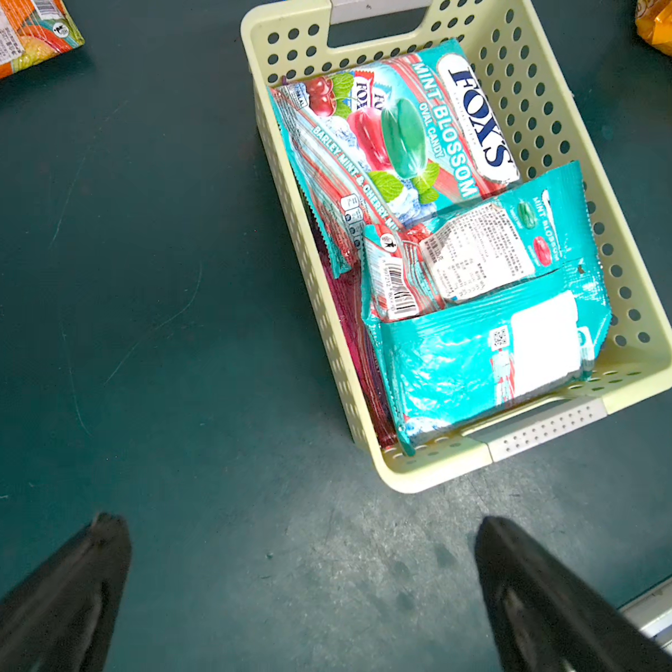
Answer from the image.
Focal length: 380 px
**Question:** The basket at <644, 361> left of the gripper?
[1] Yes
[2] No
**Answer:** 2

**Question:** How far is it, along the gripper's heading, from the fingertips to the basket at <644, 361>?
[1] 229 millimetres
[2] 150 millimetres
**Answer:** 2

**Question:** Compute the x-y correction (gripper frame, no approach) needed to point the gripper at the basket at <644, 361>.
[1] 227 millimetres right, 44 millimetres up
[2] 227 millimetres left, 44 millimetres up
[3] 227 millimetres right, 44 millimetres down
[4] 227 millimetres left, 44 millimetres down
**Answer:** 3

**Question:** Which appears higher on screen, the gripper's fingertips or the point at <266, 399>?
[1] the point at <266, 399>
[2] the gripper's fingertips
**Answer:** 1

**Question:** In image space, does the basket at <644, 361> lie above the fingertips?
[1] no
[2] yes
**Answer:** 2

